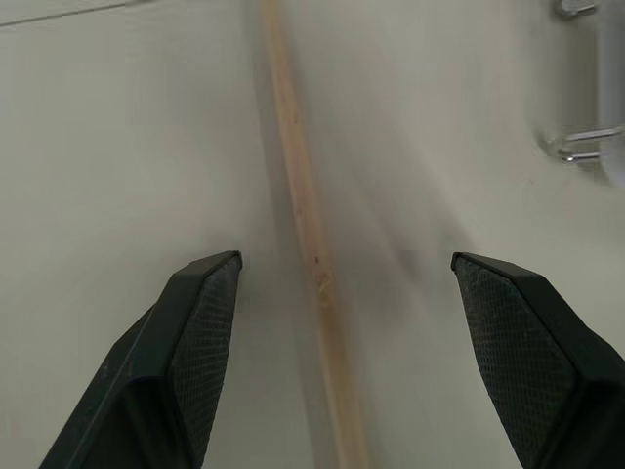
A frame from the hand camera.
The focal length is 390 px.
Can you tell how far the point at (289, 246) is from the camera? No need to be exact. -> Approx. 4 inches.
The point at (542, 425) to the point at (101, 369), how far? No need to be exact. -> Approx. 3 inches.
Depth to the point at (396, 144), please. No need to be exact. -> Approx. 5 inches.
How far is the point at (525, 186) from me, looking through this camera? No need to be exact. -> Approx. 5 inches.
